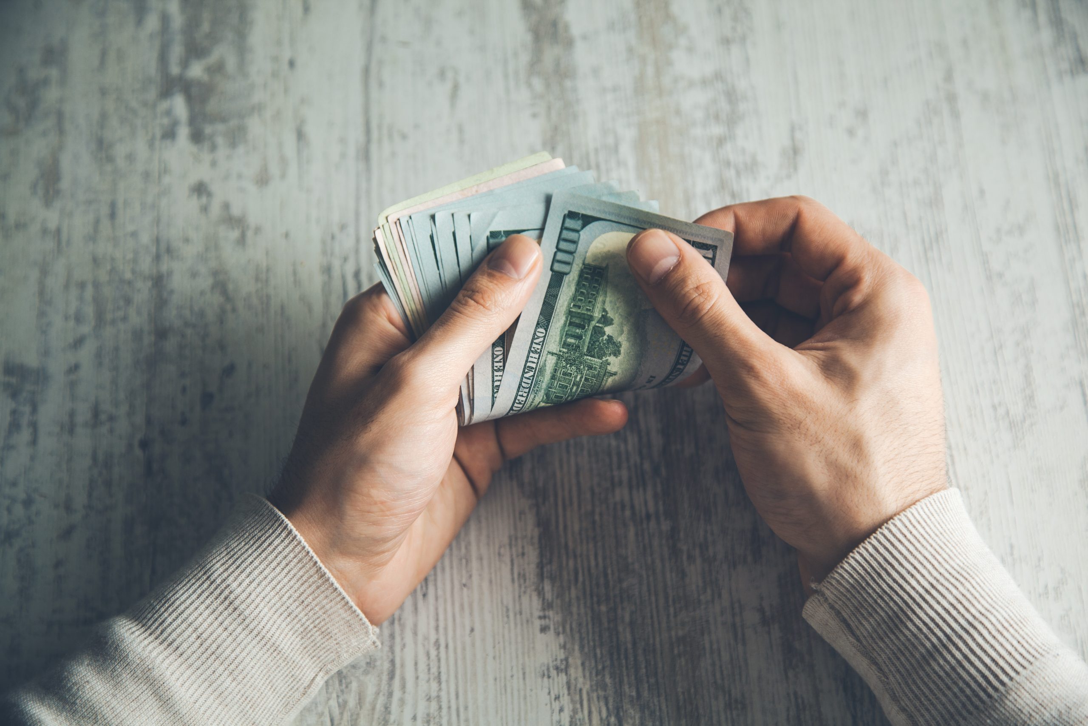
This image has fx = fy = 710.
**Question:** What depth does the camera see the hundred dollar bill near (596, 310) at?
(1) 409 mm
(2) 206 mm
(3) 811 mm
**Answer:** 2

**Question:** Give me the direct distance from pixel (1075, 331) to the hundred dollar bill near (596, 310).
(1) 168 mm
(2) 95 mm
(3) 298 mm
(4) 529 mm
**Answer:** 1

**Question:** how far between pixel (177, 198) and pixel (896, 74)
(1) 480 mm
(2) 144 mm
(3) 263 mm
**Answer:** 3

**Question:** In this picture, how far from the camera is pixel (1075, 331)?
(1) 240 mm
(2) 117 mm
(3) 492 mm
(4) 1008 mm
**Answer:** 1

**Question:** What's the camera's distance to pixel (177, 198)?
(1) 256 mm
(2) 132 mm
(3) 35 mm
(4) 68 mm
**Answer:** 1

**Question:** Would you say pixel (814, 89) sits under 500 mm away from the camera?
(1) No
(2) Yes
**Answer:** 2

